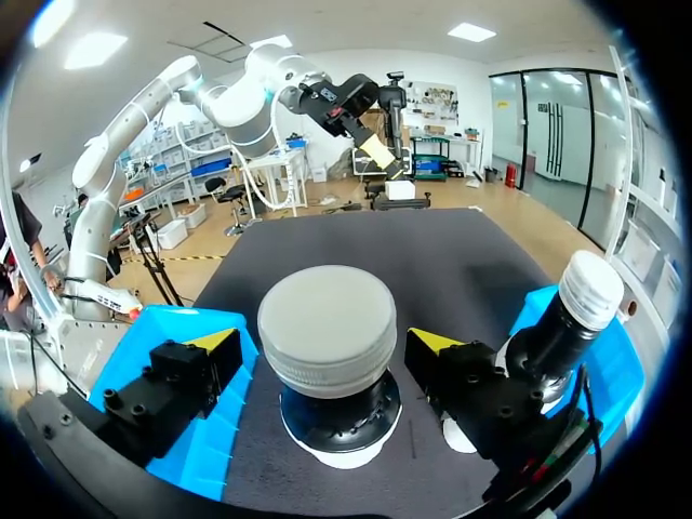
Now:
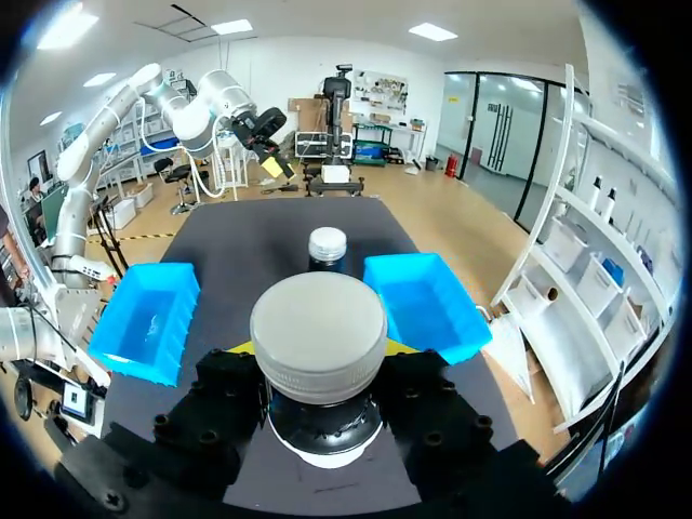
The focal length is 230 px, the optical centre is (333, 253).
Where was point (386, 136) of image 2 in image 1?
[444, 148]
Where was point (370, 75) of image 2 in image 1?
[418, 85]
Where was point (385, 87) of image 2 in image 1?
[435, 96]
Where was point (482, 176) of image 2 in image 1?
[541, 184]
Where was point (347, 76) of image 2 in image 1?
[400, 84]
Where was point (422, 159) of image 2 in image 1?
[481, 170]
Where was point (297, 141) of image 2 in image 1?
[355, 158]
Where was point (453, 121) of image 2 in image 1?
[506, 127]
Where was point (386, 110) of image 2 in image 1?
[440, 121]
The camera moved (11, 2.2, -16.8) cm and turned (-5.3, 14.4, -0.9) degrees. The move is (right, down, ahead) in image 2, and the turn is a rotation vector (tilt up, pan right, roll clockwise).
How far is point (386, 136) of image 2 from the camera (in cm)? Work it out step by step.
Match in image 1: (444, 148)
Lens distortion: too large to triangulate
Estimated depth ≈ 381.7 cm
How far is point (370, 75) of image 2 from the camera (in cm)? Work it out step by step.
Match in image 1: (418, 85)
Lens distortion: too large to triangulate
Estimated depth ≈ 323.5 cm
